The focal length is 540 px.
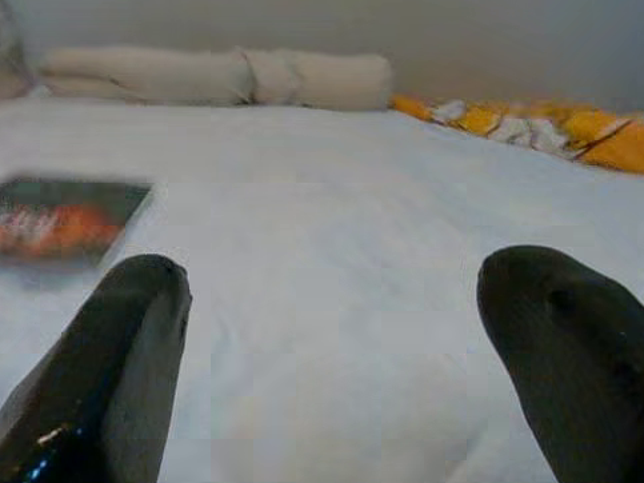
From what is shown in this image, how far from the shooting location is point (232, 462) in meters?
0.274

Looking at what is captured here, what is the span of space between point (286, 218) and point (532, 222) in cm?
26.9

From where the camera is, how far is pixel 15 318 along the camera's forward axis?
332 millimetres

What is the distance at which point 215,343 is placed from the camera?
33.3cm

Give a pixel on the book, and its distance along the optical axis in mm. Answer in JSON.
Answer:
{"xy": [28, 218], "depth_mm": 451}

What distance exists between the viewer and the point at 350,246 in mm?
488

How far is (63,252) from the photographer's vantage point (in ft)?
1.325

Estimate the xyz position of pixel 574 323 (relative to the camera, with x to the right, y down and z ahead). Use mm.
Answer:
(35, 11, 76)

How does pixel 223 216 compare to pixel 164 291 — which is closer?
pixel 164 291

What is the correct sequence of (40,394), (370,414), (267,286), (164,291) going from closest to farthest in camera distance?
(40,394) < (164,291) < (370,414) < (267,286)

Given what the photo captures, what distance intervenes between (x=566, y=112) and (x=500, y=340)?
101.3 cm

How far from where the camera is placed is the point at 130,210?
0.498 m

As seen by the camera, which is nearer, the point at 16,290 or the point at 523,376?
the point at 523,376

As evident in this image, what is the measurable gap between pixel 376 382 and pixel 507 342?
232 mm

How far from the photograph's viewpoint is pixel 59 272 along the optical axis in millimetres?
378

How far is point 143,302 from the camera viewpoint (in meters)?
0.077

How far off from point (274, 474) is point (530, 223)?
0.422 m

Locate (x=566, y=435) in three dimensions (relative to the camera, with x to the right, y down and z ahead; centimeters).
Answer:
(3.5, 2.8, 7.9)
